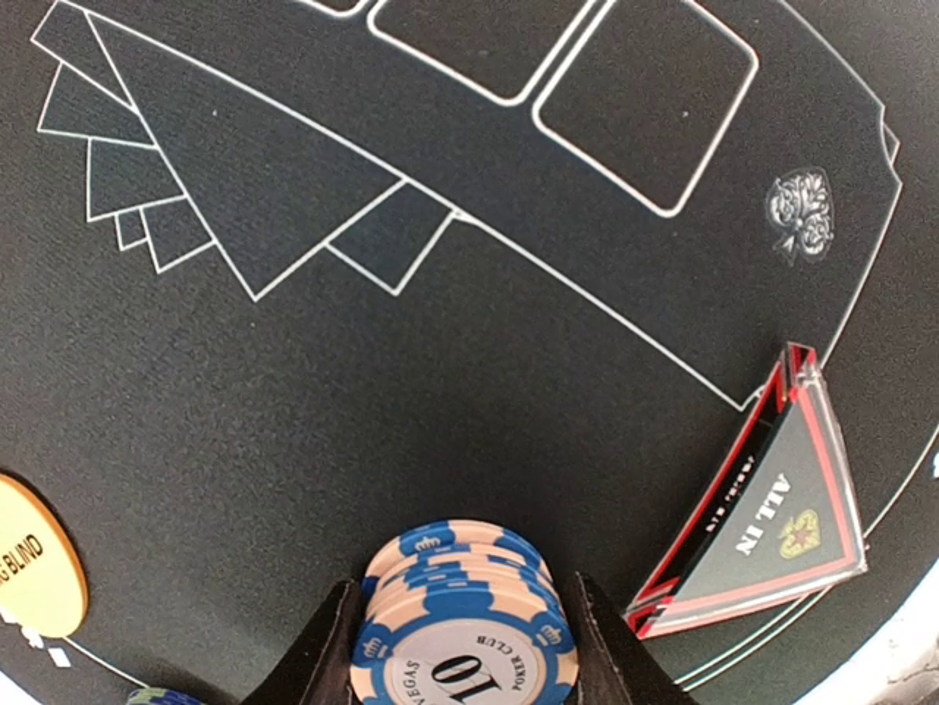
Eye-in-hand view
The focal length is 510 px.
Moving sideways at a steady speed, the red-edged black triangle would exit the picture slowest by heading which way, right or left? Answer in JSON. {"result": "left"}
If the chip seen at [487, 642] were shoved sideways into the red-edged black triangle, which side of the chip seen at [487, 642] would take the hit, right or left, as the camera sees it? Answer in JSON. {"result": "right"}
